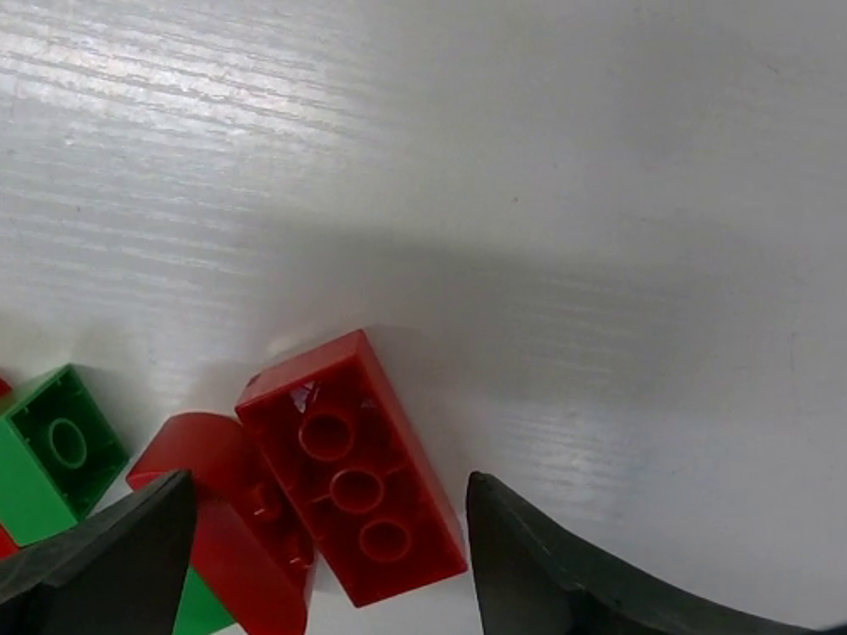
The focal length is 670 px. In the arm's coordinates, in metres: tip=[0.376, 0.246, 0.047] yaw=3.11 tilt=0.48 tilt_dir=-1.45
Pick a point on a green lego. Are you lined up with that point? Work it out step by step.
Green lego: at (39, 457)
Where the gripper would land: (332, 472)
Gap right in the picture: about -0.068 m
Gap up in the picture: about 0.004 m
Picture right, in the arm's axes = (cos(yaw), sin(yaw)) = (cos(3.11), sin(3.11)) = (-1.000, 0.032)
Picture up, in the arm's axes = (-sin(yaw), cos(yaw)) = (-0.032, -1.000)
Move = gap right * picture right + gap up * picture up = -0.068 * (-1.000, 0.032) + 0.004 * (-0.032, -1.000) = (0.068, -0.006) m
Target = tip + move = (0.376, 0.246) + (0.068, -0.006) = (0.444, 0.240) m
Distance to move = sqrt(0.068^2 + (-0.006)^2) = 0.068 m
Lined up (within 0.02 m)? 0.068 >= 0.02, so no
